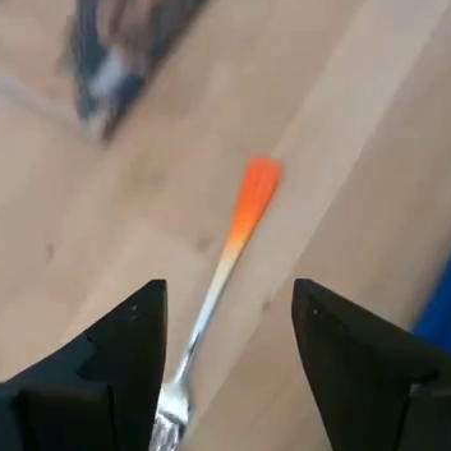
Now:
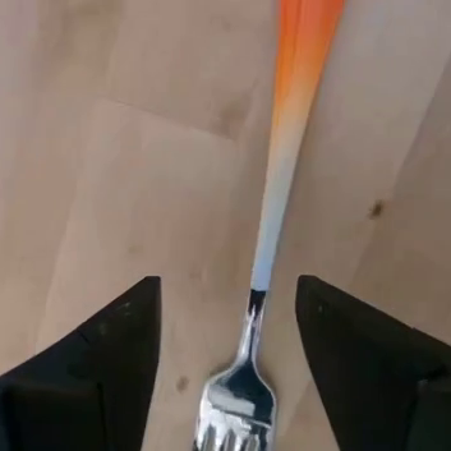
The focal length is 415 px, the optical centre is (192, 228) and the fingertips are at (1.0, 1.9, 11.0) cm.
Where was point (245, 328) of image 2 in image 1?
[183, 360]
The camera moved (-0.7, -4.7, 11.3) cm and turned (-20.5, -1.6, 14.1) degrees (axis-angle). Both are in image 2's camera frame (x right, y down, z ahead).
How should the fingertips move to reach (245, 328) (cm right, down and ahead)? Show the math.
Match in image 1: (183, 360)
Lens distortion: small
With the camera's turn undone = (183, 360) rotated by (20.5, 1.6, -14.1) degrees = (208, 206)
Parallax in y = 206 − 328 = -122 px
Pixels from centre = 206 − 228 = -22 px
Depth = (focal length × move down − pixels from centre × move ahead) ÷ parallax = (415 × (-4.7) − (-22) × 11.3) ÷ (-122) = (-1950.5 − (-248.6)) ÷ (-122) = -1701.9 ÷ (-122) = 14.0 cm
Right of the camera = (x − centre x) × depth ÷ focal length = (245 − 192) × 14.0 ÷ 415 = 1.8 cm
Down from the camera = (y − centre y) × depth ÷ focal length = (328 − 228) × 14.0 ÷ 415 = 3.4 cm
Offset = (right, down, depth) − fingertips = (1.8, 3.4, 14.0) − (1.0, 1.9, 11.0) = (0.8, 1.5, 3.0) cm
Between the fingers? no
